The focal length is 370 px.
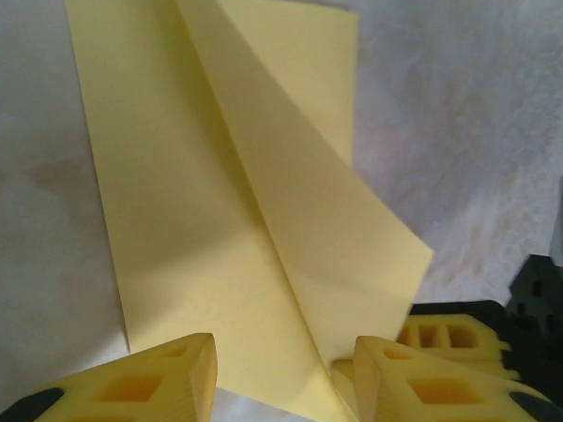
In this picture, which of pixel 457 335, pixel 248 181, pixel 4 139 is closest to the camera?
pixel 4 139

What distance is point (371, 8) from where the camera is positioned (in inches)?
5.76

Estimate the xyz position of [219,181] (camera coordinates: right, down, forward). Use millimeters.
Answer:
(-19, -9, 111)

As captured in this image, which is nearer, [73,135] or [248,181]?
[73,135]

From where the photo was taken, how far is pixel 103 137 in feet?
0.28

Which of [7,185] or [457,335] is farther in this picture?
[457,335]

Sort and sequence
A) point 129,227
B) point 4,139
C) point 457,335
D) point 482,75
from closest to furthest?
point 4,139
point 129,227
point 457,335
point 482,75

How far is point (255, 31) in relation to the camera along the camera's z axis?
0.11 meters

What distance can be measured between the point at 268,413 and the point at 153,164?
11.3 cm

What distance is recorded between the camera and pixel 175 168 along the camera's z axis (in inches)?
3.96

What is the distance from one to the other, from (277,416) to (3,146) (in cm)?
13.9

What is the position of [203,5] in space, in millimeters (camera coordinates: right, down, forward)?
(-20, -54, 97)

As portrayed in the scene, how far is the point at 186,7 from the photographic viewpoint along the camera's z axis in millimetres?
94

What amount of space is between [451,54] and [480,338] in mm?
151

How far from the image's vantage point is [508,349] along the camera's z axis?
0.13 metres

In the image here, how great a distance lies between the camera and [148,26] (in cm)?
8.8

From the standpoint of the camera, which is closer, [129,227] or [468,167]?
[129,227]

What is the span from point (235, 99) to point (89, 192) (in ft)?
0.15

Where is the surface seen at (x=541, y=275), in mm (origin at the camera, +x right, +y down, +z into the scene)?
(106, 26, 148)

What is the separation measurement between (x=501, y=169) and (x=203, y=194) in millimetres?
289

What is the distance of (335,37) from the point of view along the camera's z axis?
135 millimetres

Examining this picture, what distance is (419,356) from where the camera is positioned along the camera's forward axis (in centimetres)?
7.7

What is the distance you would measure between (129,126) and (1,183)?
0.096ft
